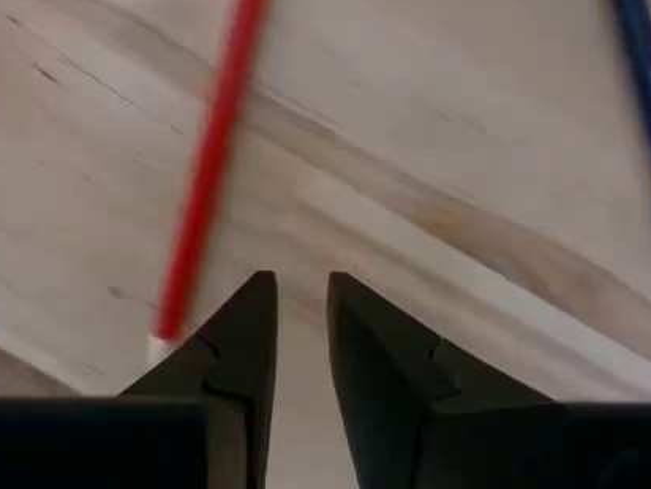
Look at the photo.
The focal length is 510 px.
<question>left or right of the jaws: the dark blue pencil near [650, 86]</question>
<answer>right</answer>
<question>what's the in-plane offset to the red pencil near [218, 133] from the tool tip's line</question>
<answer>left 2.2 cm and up 2.8 cm</answer>
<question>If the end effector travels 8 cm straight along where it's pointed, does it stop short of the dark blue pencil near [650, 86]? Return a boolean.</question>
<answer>false</answer>
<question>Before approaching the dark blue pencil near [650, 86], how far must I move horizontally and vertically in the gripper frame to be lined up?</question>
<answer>right 9.0 cm and up 4.0 cm</answer>
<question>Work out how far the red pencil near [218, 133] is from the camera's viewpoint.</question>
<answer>13.4 cm</answer>
